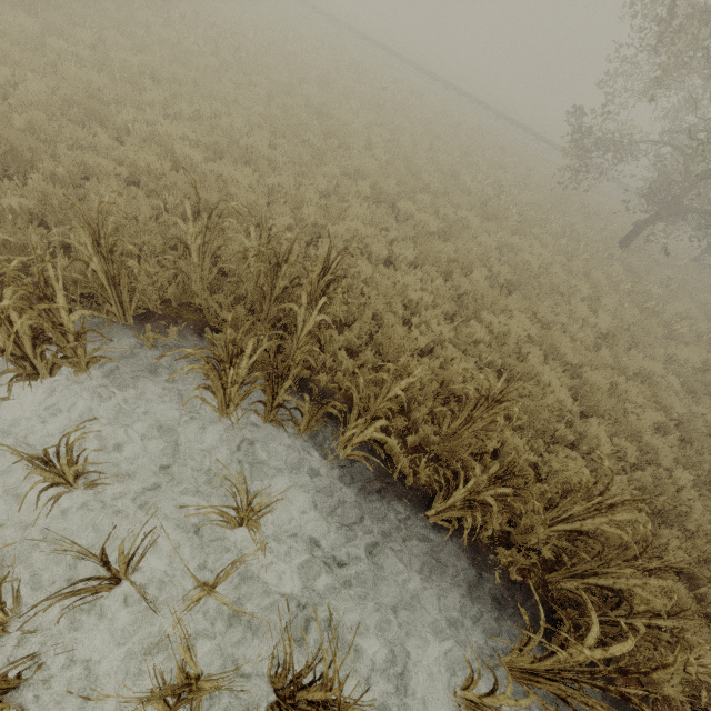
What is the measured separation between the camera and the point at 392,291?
6441 mm

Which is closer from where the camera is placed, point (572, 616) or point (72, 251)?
point (572, 616)

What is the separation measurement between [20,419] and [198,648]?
116 inches

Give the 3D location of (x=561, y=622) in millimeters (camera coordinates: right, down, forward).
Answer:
(2244, 2909, 3871)

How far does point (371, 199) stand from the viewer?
9.33m

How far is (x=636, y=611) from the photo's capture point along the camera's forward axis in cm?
360

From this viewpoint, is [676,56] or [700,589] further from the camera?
[676,56]

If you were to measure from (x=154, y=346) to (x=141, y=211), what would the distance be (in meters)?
2.00

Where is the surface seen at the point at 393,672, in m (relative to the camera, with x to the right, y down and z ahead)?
(0.38, 3.13, 3.51)

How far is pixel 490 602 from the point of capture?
13.5 ft

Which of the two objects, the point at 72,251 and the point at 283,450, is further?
the point at 72,251

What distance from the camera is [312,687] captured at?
2484mm

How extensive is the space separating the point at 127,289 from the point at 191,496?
2.47m

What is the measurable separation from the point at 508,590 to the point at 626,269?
571 inches

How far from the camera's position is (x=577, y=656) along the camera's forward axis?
2996mm

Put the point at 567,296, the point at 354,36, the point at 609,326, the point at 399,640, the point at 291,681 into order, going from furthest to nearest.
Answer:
the point at 354,36, the point at 567,296, the point at 609,326, the point at 399,640, the point at 291,681

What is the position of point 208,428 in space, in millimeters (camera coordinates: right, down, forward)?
(-1802, 891, 4352)

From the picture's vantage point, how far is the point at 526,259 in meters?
9.94

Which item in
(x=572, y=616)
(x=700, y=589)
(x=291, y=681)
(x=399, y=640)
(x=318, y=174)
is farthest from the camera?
(x=318, y=174)

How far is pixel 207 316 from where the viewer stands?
16.3 feet

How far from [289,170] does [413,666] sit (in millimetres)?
9295

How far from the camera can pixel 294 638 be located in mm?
3473
